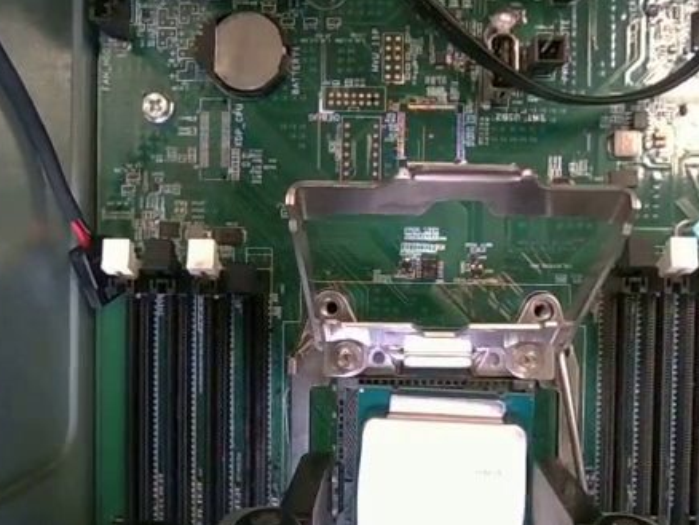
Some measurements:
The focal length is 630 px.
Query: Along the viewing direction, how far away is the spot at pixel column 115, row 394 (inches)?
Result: Maybe 6.6in.
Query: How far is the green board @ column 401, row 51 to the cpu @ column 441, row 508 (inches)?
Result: Looks like 4.7in.
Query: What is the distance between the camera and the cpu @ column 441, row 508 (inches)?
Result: Approximately 6.1in.
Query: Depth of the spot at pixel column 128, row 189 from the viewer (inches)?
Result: Roughly 6.8in from the viewpoint.
